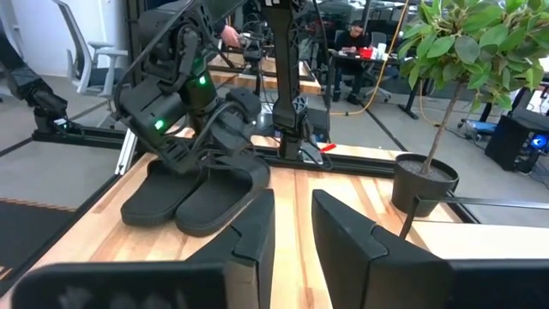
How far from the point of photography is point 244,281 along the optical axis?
0.049 metres

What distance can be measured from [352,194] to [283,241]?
23.2 cm

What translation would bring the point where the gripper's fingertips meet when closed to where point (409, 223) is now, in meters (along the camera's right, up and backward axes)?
(0.143, -0.062, -0.204)

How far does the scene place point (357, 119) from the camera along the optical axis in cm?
399.5

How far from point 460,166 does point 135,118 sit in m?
3.400

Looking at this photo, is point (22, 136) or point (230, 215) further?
point (22, 136)

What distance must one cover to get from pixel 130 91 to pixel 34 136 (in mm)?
572

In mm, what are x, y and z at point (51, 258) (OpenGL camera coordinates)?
(-314, -150, -392)

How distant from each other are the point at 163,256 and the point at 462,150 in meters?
3.848

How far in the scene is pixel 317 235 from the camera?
0.311ft

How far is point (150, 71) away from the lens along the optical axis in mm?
341

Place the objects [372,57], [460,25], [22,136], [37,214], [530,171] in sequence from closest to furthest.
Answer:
1. [460,25]
2. [37,214]
3. [22,136]
4. [530,171]
5. [372,57]

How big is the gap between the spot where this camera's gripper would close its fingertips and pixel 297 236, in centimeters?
40.5

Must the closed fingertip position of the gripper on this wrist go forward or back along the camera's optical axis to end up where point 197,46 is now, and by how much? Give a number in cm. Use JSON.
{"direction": "forward", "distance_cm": 22.2}

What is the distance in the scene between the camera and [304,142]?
738 mm

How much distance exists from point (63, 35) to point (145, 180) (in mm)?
4098

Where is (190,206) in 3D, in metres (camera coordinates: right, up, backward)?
(-0.147, -0.095, -0.493)

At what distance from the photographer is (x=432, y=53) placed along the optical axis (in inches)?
15.85

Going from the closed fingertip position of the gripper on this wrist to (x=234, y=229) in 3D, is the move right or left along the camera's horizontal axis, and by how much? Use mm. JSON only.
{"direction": "left", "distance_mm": 21}

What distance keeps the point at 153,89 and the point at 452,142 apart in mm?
4104

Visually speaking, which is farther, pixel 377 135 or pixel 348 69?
pixel 348 69

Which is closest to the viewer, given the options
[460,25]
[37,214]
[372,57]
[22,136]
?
[460,25]

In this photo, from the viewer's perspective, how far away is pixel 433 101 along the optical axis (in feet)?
15.367

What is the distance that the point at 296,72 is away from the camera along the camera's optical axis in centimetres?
56.4

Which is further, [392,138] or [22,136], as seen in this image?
[392,138]

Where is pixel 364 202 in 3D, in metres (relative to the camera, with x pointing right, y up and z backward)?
(0.198, -0.110, -0.609)

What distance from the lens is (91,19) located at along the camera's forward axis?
9.189ft
